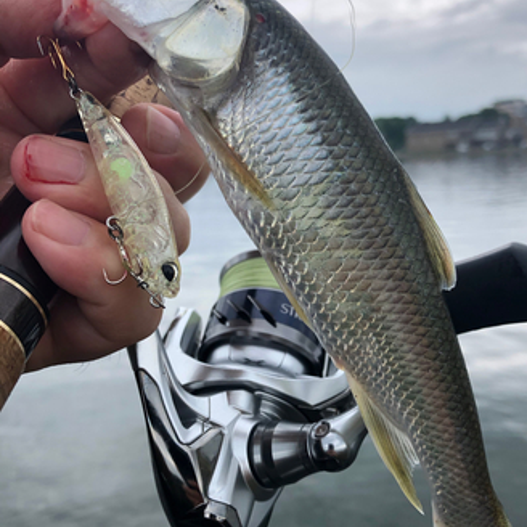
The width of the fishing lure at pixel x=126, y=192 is 11 mm.
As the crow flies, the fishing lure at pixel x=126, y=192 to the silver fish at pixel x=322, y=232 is 45 mm.
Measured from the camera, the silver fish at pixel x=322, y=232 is 198 mm away.
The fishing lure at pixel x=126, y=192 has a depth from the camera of 202 mm.
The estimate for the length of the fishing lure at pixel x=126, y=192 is 64 mm.
